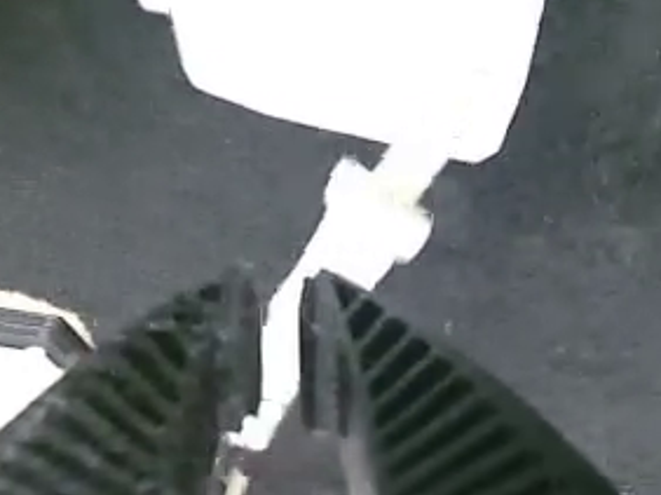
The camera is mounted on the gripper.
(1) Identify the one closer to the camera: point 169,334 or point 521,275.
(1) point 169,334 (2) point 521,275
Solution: (1) point 169,334
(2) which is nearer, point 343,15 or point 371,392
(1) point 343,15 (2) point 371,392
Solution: (2) point 371,392
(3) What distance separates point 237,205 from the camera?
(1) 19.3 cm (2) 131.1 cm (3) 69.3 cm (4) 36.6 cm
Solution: (1) 19.3 cm
